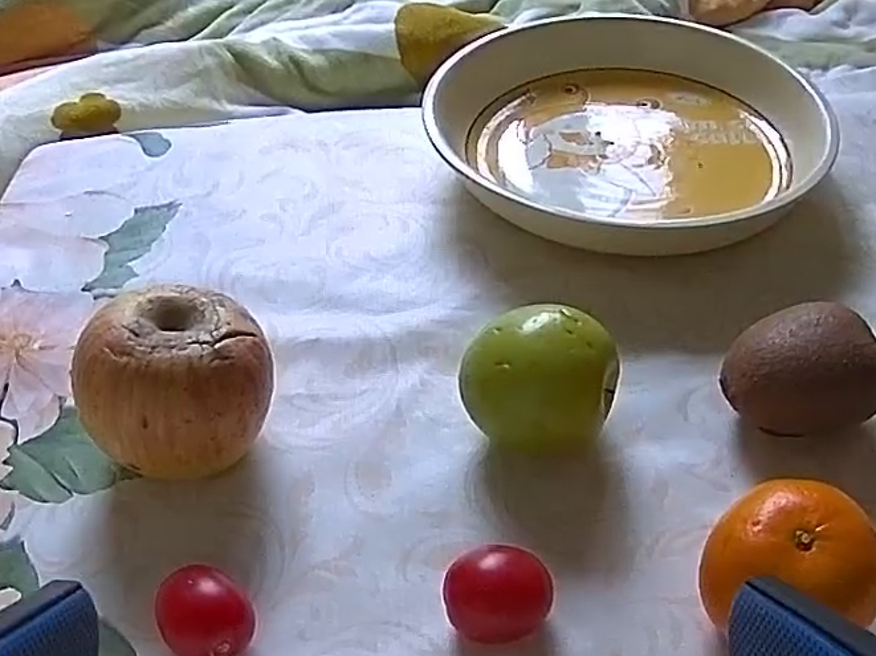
Sweeping the large orange at (793, 549) farther from the wrinkled brown apple at (172, 381): fingers go on which side of the large orange at (793, 549), right or left, in the camera view?

Left

Should the camera pan left to bring the kiwi to the centre of the shot?

No

Suppose the kiwi gets nudged to the left in the picture; would it end up more centred?

Yes

Which way, left or right, should the view swing so the shot moves off the green apple at (537, 377) and onto the large orange at (793, 549)?

Right

